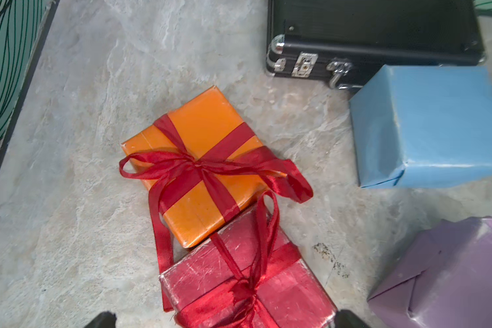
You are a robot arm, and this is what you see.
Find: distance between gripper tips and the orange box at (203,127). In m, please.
0.203 m
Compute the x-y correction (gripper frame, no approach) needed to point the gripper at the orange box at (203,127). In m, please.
0.024 m to the left / 0.035 m up
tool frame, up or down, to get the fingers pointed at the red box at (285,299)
down
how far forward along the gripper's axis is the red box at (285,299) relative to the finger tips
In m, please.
0.089 m
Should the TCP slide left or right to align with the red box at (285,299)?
right
